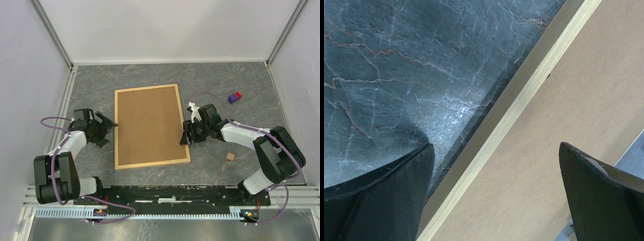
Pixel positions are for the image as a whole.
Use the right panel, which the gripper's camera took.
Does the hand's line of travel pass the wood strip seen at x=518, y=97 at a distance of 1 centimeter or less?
no
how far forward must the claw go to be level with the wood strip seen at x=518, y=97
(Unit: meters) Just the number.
0.034
